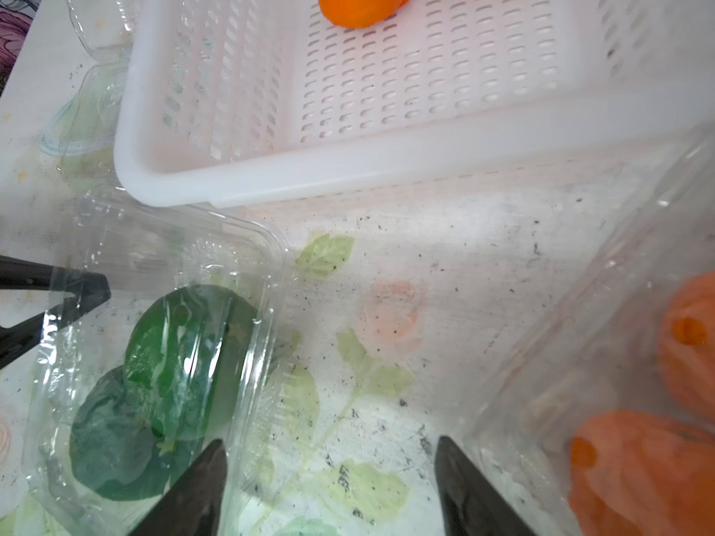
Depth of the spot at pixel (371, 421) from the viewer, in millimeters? 176mm
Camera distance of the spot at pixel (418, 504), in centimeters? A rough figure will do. 16cm
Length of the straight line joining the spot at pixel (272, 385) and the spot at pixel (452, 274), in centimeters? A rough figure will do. 13cm
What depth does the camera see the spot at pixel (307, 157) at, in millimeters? 113mm
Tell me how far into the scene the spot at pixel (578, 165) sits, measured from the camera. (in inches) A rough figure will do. 7in
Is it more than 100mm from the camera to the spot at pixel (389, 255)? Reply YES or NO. YES
